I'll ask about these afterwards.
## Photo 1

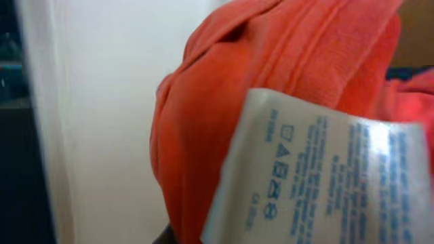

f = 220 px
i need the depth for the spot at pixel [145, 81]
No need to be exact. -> About 29 centimeters
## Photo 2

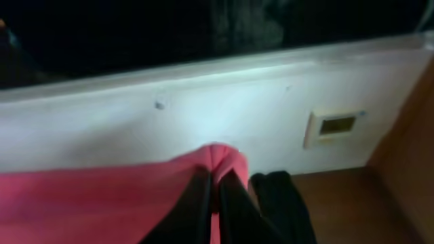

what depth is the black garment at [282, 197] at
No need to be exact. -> About 61 centimeters
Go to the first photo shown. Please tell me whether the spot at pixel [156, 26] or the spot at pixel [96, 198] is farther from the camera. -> The spot at pixel [96, 198]
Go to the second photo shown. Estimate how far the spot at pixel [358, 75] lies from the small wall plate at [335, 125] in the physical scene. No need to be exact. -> About 13 centimeters
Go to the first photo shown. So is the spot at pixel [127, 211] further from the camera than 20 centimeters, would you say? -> Yes
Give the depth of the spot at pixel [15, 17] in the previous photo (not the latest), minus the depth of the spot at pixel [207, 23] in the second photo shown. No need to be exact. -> -23 centimeters
